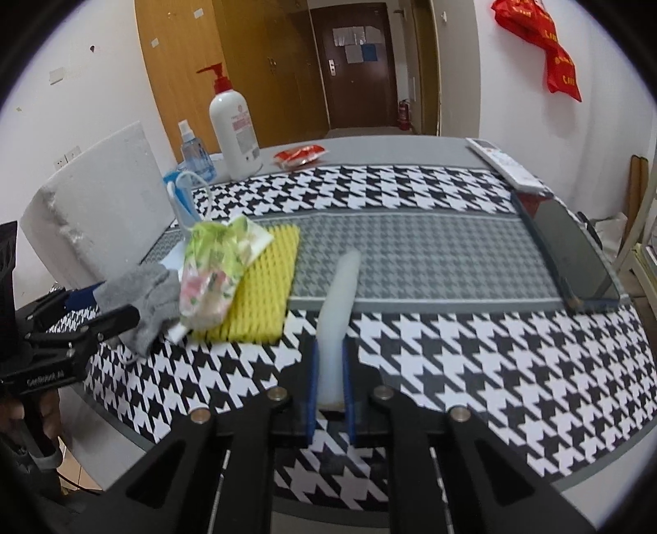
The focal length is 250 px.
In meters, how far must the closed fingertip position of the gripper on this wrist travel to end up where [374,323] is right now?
0.037

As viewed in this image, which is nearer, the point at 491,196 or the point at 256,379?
the point at 256,379

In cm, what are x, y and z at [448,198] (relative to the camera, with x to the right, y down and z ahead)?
(12.8, -8.7, 24.0)

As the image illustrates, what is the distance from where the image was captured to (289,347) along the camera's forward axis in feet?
0.489

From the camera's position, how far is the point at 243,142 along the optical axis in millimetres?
323

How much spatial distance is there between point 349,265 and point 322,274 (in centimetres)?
2.4

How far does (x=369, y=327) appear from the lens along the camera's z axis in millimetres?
151

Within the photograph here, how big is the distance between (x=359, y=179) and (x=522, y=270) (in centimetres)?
21.3

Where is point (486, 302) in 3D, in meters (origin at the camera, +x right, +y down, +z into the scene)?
(0.107, 0.016, 0.147)

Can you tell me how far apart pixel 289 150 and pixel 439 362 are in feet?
1.184

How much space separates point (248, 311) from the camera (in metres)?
0.160

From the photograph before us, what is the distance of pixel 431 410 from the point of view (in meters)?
0.070

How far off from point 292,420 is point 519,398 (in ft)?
0.405

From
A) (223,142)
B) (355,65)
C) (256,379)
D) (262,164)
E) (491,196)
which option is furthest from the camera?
(355,65)

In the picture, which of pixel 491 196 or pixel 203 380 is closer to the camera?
pixel 203 380

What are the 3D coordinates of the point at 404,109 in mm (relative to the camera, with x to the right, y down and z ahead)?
(1045, -2352, 2783)

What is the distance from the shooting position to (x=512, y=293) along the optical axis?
14.7 centimetres

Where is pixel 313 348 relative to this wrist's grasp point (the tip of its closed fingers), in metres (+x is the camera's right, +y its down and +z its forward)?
(-0.008, -0.005, -0.018)

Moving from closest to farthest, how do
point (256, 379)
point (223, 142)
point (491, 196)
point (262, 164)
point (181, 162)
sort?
1. point (256, 379)
2. point (491, 196)
3. point (223, 142)
4. point (262, 164)
5. point (181, 162)

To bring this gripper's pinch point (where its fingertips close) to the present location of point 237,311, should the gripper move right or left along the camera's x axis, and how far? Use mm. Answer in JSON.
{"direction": "left", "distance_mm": 64}

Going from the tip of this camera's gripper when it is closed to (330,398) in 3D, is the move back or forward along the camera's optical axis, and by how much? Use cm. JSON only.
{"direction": "back", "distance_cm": 2.3}

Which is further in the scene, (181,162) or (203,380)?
(181,162)

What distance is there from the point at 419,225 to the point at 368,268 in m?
0.071

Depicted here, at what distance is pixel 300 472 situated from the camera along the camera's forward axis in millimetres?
96

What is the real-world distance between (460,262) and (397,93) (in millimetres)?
3786

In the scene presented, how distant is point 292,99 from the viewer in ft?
6.195

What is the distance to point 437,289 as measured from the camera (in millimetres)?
162
